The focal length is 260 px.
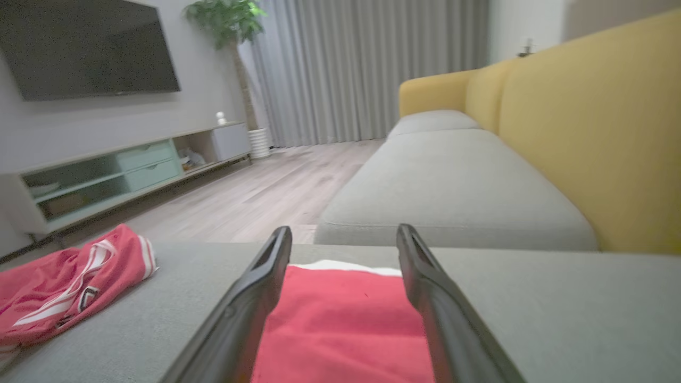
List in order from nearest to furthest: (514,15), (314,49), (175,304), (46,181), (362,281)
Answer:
(362,281) < (175,304) < (46,181) < (514,15) < (314,49)

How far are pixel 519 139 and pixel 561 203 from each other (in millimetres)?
597

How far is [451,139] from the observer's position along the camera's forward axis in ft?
3.697

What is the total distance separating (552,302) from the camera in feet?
0.845

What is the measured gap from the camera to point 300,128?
12.559ft

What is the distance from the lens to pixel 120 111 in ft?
6.753

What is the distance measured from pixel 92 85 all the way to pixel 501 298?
2.658 metres

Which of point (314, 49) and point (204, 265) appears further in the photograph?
point (314, 49)

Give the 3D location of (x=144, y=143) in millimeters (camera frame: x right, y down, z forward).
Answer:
(-1451, -515, 1909)

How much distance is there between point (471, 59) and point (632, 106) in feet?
10.260

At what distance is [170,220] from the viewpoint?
175.2cm

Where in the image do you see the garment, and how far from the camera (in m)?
[341, 324], 0.195 m

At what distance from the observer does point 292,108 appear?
3.747 meters

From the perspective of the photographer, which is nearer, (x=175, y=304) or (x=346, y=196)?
(x=175, y=304)

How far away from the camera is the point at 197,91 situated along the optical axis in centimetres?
275.5

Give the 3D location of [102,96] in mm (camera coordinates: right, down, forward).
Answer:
(-1823, -890, 1928)

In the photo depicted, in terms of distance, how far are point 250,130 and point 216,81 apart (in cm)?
64.5

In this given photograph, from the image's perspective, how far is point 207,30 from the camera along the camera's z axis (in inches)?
111.85
